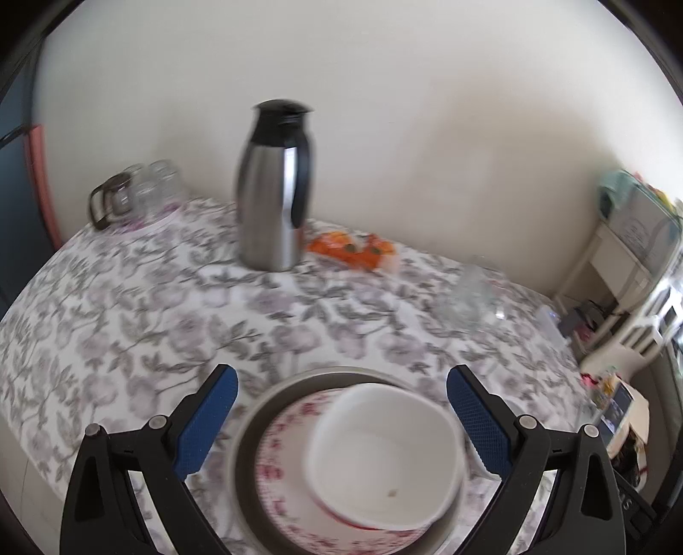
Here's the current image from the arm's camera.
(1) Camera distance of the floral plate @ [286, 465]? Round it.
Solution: 8 inches
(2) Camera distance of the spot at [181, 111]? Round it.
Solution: 17 inches
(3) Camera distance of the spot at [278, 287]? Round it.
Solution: 16 inches
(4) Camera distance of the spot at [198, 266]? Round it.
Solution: 16 inches
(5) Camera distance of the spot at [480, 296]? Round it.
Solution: 15 inches
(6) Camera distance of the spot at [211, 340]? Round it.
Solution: 13 inches
